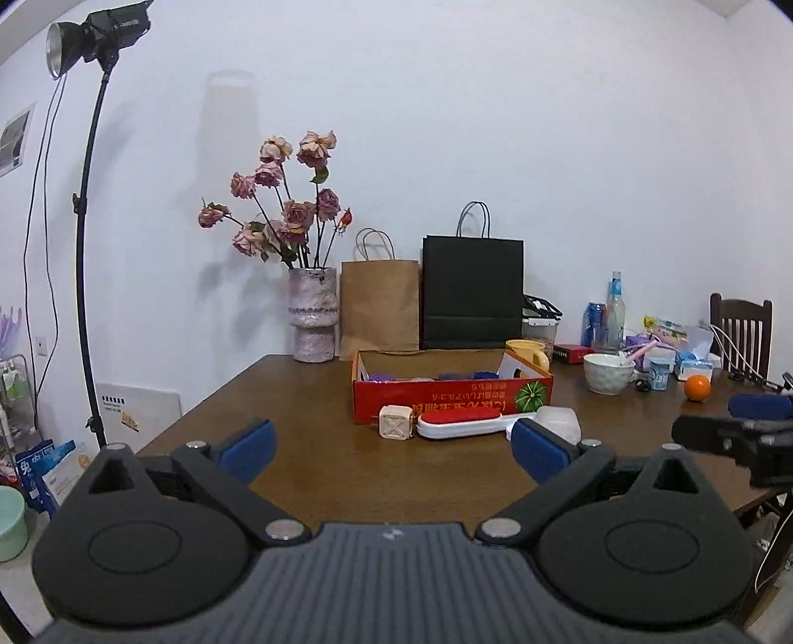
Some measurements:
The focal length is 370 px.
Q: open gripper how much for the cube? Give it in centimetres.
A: About 4.9cm
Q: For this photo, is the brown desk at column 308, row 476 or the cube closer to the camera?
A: The brown desk
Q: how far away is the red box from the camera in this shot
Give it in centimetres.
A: About 55.1cm
